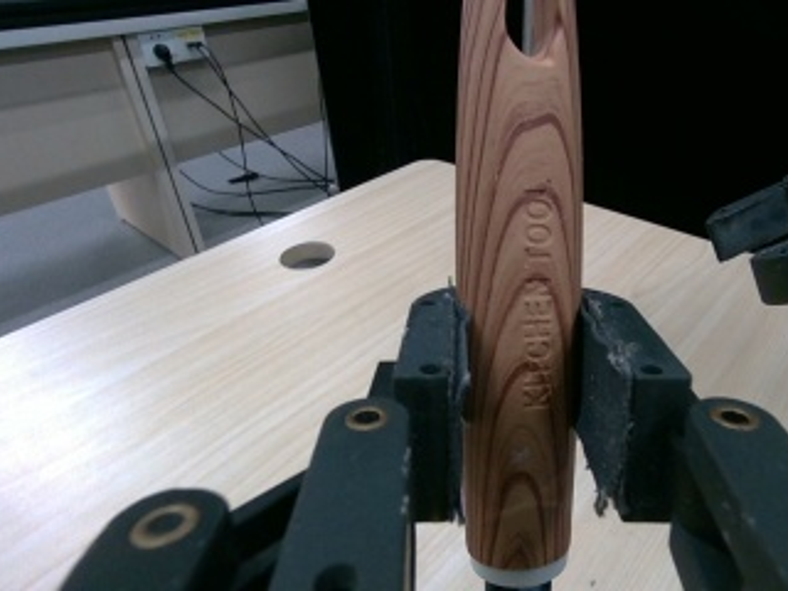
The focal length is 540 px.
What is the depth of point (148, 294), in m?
0.432
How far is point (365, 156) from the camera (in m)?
1.414
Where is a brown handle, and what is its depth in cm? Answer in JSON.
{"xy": [520, 166], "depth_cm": 8.0}
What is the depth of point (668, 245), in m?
0.485
